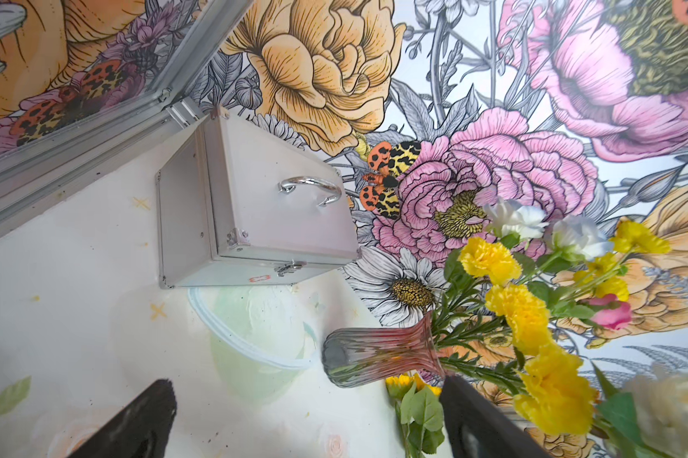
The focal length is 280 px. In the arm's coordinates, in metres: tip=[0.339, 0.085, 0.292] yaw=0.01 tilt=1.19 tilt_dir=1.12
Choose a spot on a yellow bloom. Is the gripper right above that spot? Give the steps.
Yellow bloom: pixel (488, 259)
Spot straight below the gripper: (81, 402)
Error right in the image: about 0.286 m
Error up in the image: about 0.140 m
Image right, in the arm's axes = (cos(yaw), sin(yaw)) = (cos(0.01), sin(0.01)) = (1.000, 0.010)
Image up, in the arm's axes = (-sin(yaw), cos(yaw)) = (-0.010, 1.000)
Move = error right * image right + error up * image up = 0.286 * (1.000, 0.010) + 0.140 * (-0.010, 1.000) = (0.285, 0.143) m
Target = tip + move = (0.339, 0.085) + (0.285, 0.143) = (0.624, 0.228) m
Length of the move = sqrt(0.285^2 + 0.143^2) = 0.319 m
Lined up (within 0.02 m)? 0.319 >= 0.02, so no
